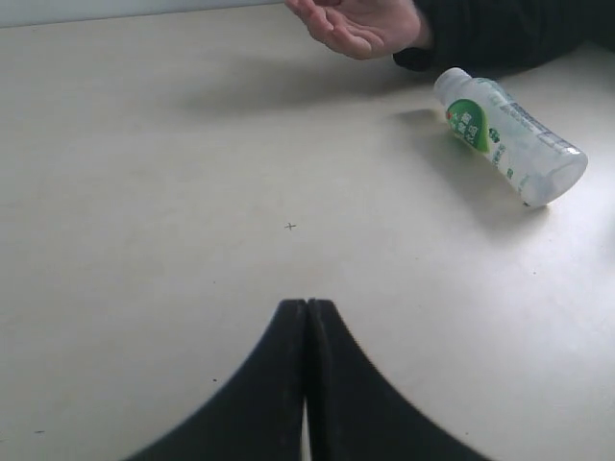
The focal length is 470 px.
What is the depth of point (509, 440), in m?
0.289
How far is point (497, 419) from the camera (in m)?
0.297
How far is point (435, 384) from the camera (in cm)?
30.7
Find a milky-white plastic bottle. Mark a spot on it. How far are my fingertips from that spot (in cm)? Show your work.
Where the fingertips would meet: pixel (312, 335), depth ≈ 12.0 cm
Milky-white plastic bottle: pixel (541, 163), depth ≈ 42.0 cm
Ahead = object depth - fingertip depth = 42.0 - 12.0 = 30.0 cm
Right of the fingertips ≈ 20.6 cm
Down from the fingertips ≈ -7.2 cm
Distance = √(ahead² + right² + down²) = √(30.0² + 20.6² + (-7.2)²) = 37.1 cm
